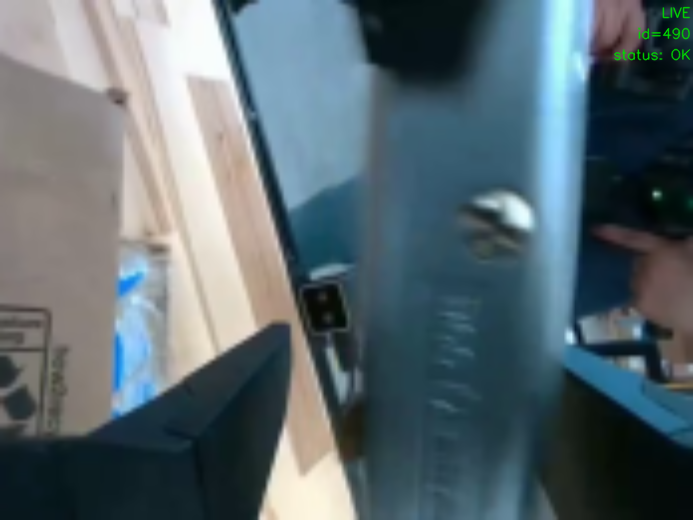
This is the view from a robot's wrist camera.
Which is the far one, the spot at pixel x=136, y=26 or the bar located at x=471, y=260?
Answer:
spot at pixel x=136, y=26
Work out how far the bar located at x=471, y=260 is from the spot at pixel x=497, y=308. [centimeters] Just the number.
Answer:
0.7
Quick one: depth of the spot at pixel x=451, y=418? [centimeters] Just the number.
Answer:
6.6
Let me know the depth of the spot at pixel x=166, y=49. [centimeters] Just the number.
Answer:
35.6
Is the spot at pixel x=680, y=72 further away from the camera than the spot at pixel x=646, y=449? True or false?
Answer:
true
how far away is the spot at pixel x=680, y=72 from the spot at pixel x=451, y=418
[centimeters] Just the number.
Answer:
63.0
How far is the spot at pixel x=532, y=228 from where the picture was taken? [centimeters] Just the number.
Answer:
6.0
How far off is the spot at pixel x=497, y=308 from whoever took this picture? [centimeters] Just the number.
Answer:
6.2
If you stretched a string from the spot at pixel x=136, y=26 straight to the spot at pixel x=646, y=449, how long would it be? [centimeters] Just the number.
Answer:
39.0
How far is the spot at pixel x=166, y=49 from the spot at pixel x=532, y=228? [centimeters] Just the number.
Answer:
37.1
